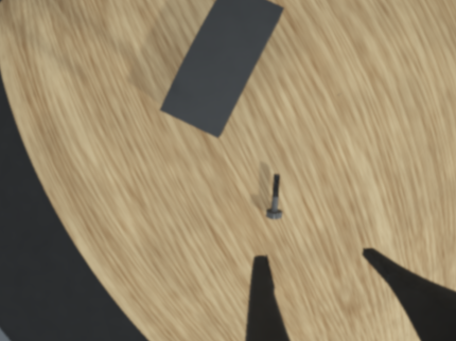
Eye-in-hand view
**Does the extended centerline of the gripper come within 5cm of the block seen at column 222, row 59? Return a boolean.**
False

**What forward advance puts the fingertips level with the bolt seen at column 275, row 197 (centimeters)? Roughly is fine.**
10

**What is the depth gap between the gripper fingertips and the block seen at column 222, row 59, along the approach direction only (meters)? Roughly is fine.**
0.08

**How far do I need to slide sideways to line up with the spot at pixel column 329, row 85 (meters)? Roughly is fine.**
0.04 right

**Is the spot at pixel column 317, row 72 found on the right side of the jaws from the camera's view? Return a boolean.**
True

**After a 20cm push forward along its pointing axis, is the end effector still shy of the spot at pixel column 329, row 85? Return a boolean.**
False

